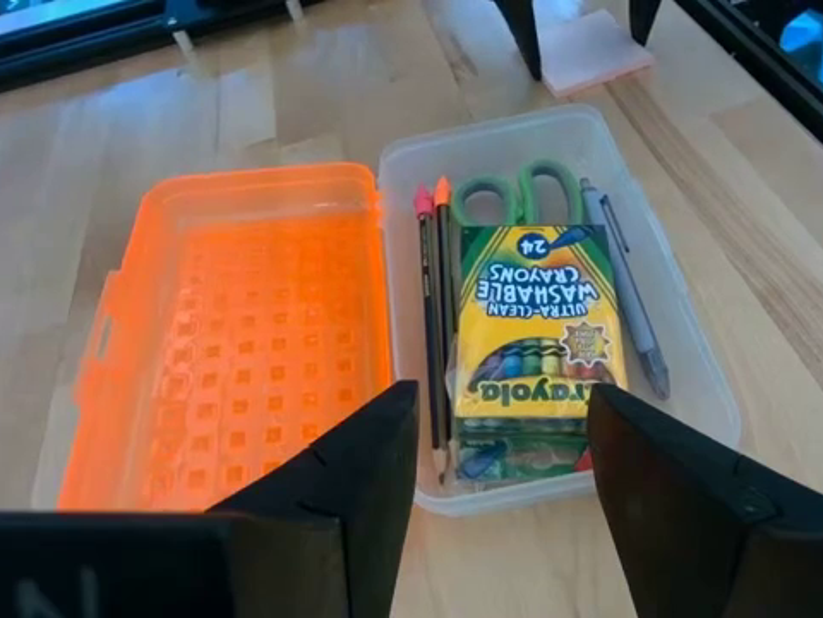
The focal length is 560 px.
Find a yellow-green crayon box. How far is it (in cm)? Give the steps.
Location: (540, 327)
Edges: (460, 329), (620, 327)
Apparent size = sqrt((620 - 460)^2 + (329 - 327)^2) = 160 px
Real size ≈ 6.9 cm
Depth = focal length * real size / apparent size = 560 * 6.9 / 160 = 24.1 cm
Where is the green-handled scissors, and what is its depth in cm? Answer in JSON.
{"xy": [522, 199], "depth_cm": 32.6}
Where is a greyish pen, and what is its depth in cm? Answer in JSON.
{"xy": [597, 205], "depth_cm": 31.2}
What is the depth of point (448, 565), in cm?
22.7
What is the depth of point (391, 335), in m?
0.26
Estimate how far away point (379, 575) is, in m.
0.07
